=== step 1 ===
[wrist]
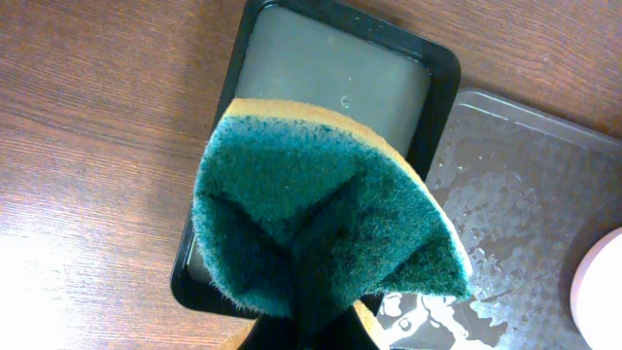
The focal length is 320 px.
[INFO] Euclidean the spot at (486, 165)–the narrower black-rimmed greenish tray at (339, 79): 0.19 m
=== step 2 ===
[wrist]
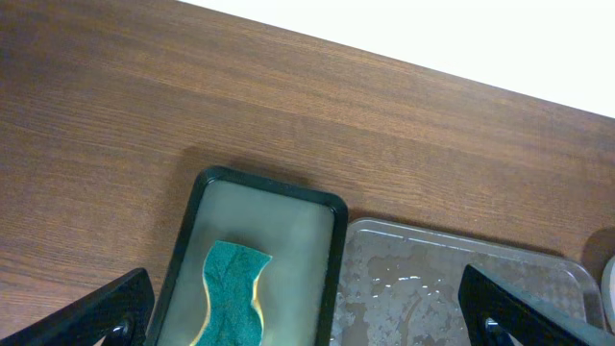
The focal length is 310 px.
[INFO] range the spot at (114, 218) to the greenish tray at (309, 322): 0.26 m
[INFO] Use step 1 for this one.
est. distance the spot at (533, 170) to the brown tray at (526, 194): 0.03 m
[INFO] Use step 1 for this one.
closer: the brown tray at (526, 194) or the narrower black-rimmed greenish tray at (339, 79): the narrower black-rimmed greenish tray
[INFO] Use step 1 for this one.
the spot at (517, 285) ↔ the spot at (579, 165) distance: 0.16 m
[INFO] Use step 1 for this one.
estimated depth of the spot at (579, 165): 0.36 m
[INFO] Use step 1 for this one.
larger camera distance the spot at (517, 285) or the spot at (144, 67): the spot at (517, 285)
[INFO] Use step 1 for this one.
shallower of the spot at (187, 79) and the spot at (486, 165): the spot at (187, 79)
